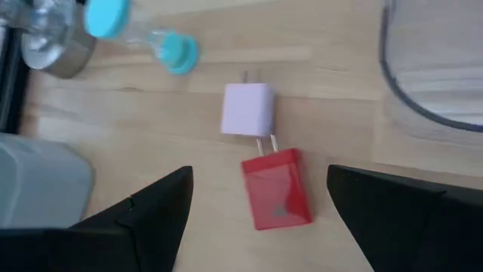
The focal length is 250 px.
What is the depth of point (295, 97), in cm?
20.9
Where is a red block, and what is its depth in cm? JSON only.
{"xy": [278, 188], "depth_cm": 18.0}
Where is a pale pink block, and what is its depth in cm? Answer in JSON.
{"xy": [249, 109], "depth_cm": 19.9}
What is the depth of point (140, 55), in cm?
29.9
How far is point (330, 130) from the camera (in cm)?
19.4
